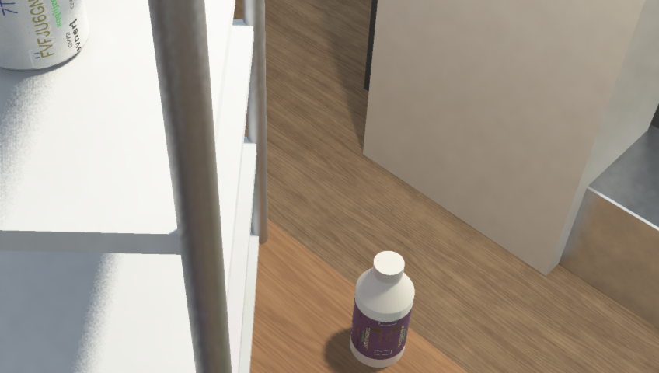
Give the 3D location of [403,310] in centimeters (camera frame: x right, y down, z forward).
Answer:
(7.3, 12.2, 82.3)

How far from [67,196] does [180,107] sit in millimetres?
115

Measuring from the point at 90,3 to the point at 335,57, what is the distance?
2189 mm

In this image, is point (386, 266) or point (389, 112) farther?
point (389, 112)

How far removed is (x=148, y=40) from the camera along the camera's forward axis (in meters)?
0.509

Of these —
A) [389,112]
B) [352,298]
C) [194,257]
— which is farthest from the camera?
[389,112]

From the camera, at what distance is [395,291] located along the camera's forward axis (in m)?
0.814

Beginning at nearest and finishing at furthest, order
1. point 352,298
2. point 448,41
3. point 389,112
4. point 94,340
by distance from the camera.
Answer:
point 94,340, point 352,298, point 448,41, point 389,112

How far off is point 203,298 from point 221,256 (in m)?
0.027

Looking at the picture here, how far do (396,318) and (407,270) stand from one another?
4.170 feet

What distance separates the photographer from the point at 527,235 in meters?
2.061

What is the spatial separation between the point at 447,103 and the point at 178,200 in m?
1.703

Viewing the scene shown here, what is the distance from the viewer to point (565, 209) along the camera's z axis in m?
1.926

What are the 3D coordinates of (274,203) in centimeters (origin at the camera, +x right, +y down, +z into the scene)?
(-14.6, 4.6, 222.8)

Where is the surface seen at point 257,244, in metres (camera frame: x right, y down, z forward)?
(-0.084, 0.068, 0.979)

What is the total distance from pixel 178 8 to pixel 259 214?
670 millimetres

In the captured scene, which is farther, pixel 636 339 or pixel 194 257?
pixel 636 339

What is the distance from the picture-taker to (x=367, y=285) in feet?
2.698

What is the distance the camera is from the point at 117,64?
1.612ft

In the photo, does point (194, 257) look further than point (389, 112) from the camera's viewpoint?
No

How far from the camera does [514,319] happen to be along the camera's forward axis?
199.6 cm

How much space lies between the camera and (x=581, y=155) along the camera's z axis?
1.812 metres

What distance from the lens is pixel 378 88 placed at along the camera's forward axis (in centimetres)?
218.0
